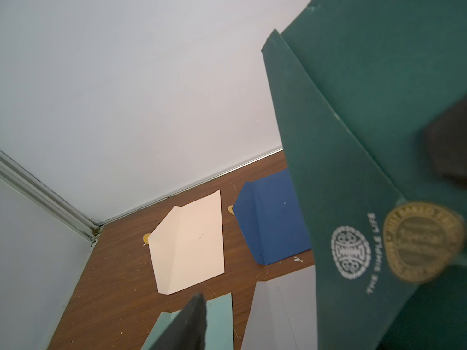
If the gripper moves 50 cm in the direction it points, is it still short of the blue envelope near [268, 212], or not? Reply YES or NO.
Answer:
NO
What side-to-side motion aligns the claw with the blue envelope near [268, 212], in cm?
Answer:
0.6 cm right
which way to nudge the arm for the green envelope near [396, 41], left or right
Answer:
right
Approach-axis distance from fingertips to the green envelope near [396, 41], please. (in cm)
Answer:
2.3 cm
